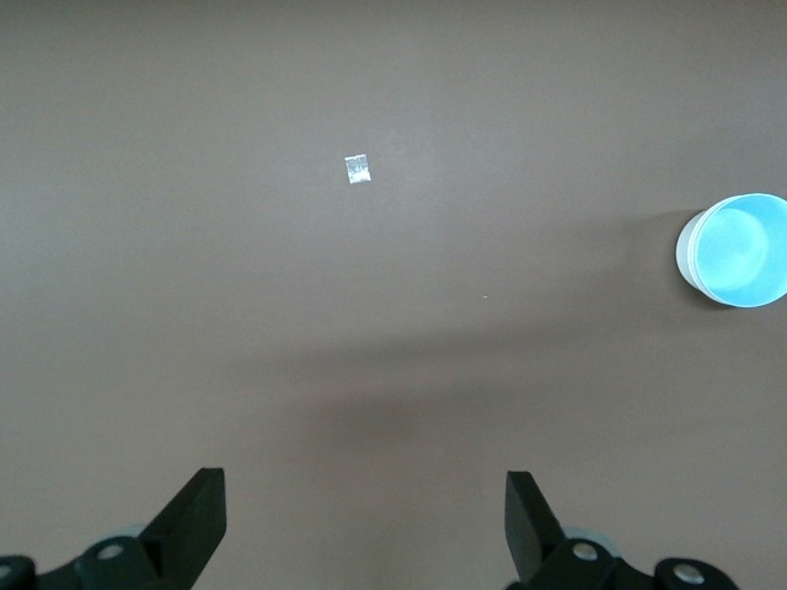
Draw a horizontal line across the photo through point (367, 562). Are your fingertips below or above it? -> above
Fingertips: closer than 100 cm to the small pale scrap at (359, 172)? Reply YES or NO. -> YES
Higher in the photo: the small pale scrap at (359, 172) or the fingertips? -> the small pale scrap at (359, 172)
